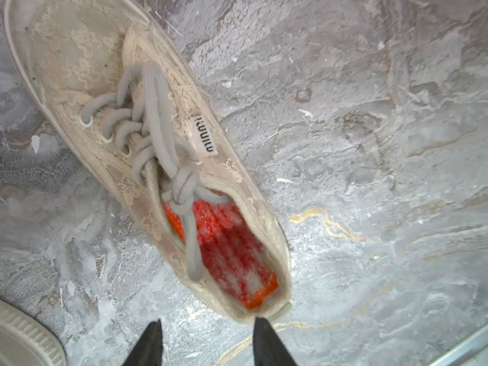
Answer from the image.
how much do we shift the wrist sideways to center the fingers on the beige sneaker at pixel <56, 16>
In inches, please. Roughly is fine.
3 inches to the left
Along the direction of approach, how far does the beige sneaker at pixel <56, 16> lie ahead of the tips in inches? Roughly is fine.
4 inches
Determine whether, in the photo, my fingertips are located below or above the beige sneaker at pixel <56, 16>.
Below
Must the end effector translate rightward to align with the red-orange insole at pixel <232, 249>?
Yes
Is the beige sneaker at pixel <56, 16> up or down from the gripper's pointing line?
Up
